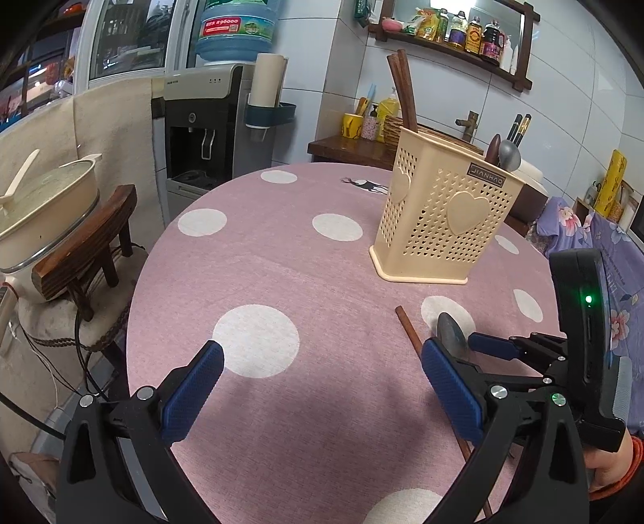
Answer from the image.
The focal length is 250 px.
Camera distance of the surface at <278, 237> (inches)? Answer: roughly 11.6 inches
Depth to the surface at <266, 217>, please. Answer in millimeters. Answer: roughly 327 millimeters
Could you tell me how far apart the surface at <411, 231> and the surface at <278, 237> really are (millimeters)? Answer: roughly 155 millimeters
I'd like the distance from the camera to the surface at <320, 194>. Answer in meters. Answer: roughly 0.411 meters
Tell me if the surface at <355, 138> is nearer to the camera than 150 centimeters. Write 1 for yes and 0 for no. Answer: 1
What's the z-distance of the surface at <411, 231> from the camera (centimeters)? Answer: roughly 22.6 centimeters
